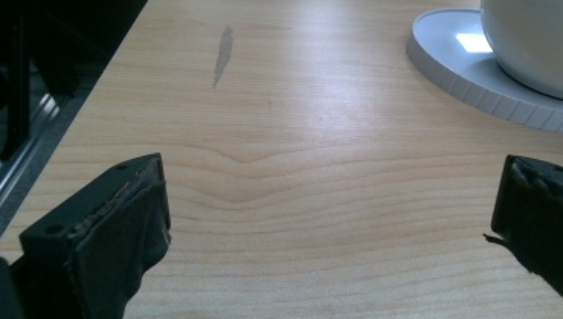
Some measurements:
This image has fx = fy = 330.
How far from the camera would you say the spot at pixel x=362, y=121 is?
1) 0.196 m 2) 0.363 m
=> 1
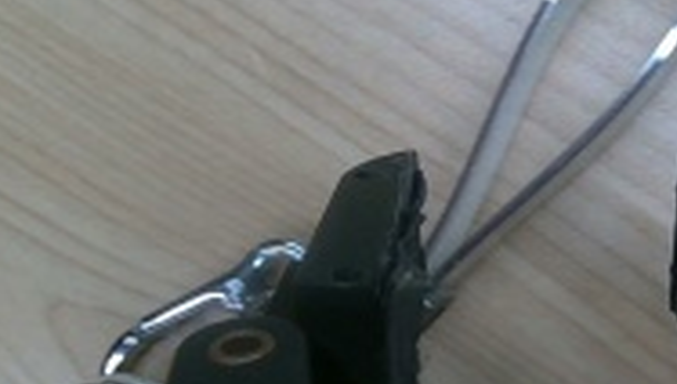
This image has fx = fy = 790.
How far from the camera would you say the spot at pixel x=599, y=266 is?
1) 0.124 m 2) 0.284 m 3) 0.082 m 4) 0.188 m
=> 1
